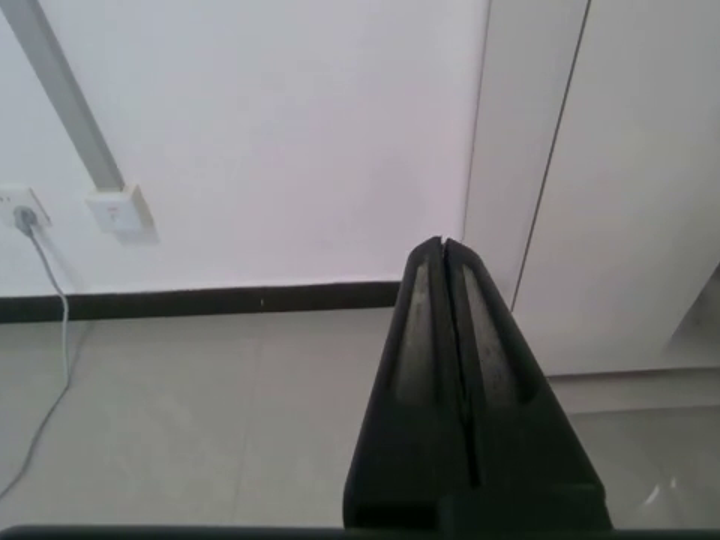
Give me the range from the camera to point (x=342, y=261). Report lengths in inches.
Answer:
Depth: 30.2in.
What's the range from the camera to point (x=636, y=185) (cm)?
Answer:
Close to 40.1cm.
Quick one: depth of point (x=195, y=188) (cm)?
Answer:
The camera is 67.8cm from point (x=195, y=188).
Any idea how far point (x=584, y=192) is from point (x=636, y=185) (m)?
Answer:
Estimated: 0.047m.
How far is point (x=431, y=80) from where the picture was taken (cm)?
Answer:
Approximately 58.1cm.
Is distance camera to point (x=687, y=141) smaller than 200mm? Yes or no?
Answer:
No.
